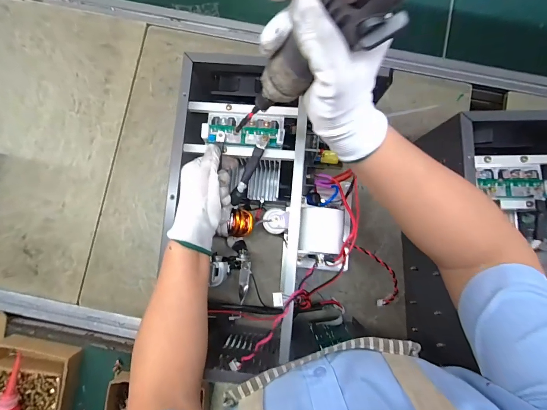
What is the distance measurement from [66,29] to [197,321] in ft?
2.246

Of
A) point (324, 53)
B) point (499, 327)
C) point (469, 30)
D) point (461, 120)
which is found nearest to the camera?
point (324, 53)

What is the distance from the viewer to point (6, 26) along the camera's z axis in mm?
623

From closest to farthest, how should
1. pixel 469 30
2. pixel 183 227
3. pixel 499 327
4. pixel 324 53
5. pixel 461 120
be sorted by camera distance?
pixel 324 53 → pixel 499 327 → pixel 183 227 → pixel 461 120 → pixel 469 30

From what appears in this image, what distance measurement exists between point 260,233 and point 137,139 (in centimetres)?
31.9

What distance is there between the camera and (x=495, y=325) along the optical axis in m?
0.248

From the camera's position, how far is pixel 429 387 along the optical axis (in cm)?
25.8

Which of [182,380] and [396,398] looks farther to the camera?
[182,380]

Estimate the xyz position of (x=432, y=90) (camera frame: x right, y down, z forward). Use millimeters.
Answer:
(325, -234, 627)

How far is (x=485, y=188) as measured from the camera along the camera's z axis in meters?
0.450

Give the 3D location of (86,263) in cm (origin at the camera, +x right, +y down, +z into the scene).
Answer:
(-37.3, 11.6, 57.7)

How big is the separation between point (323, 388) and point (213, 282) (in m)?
0.252

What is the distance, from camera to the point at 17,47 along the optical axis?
614mm

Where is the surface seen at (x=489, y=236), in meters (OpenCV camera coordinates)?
(0.201, 0.030, 0.288)

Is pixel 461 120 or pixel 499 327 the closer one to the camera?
pixel 499 327

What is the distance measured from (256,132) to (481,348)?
36.0cm

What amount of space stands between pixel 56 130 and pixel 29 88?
111 mm

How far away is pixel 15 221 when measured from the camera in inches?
22.82

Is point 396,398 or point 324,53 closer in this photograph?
point 324,53

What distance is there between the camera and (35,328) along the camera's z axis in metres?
0.560

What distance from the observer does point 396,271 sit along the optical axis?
1.969ft

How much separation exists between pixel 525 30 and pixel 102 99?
3.029ft

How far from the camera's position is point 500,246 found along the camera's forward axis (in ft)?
0.938
